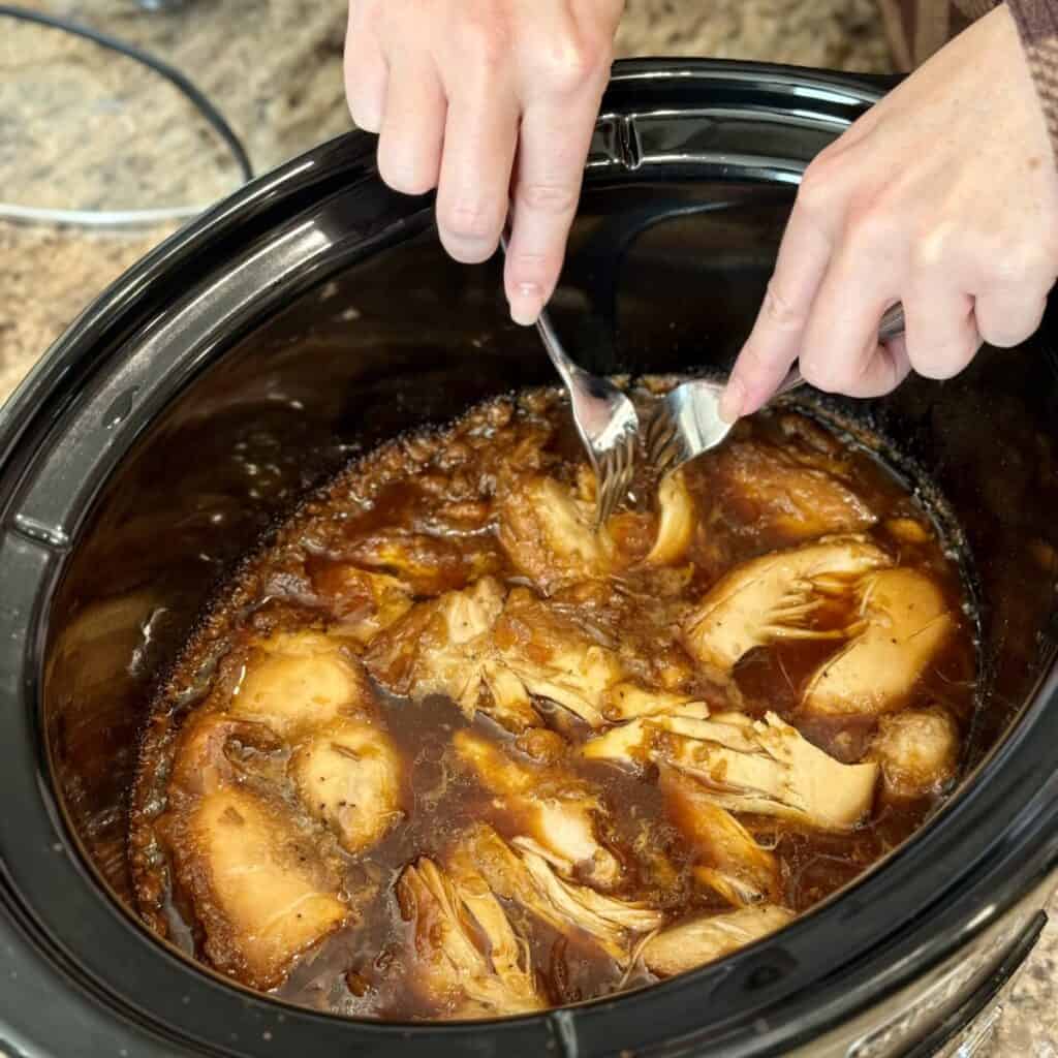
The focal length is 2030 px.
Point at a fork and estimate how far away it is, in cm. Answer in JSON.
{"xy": [597, 421], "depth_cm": 67.1}
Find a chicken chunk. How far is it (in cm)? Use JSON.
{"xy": [748, 766], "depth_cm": 59.0}
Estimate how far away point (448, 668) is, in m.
0.631
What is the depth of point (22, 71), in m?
0.881
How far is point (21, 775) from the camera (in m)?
0.524
